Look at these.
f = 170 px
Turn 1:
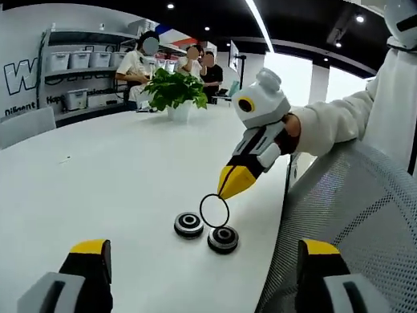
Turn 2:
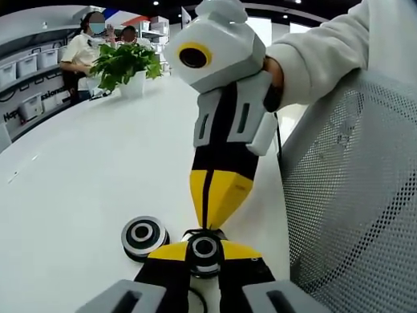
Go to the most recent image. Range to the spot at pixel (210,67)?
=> 0.13 meters
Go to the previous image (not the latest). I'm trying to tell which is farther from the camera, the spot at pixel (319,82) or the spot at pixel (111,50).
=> the spot at pixel (319,82)
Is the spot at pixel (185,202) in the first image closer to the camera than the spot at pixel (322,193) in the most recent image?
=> no
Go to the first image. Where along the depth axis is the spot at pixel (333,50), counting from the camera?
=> 3.04 meters
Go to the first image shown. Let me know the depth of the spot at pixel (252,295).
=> 0.14 meters
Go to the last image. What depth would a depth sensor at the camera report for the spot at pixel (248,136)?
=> 0.11 meters
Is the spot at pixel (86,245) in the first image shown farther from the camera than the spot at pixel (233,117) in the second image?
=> no
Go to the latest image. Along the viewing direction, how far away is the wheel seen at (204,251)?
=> 0.12 meters
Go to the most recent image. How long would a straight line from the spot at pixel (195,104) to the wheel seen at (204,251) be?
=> 0.50 meters
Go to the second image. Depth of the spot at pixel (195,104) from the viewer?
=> 0.55 meters
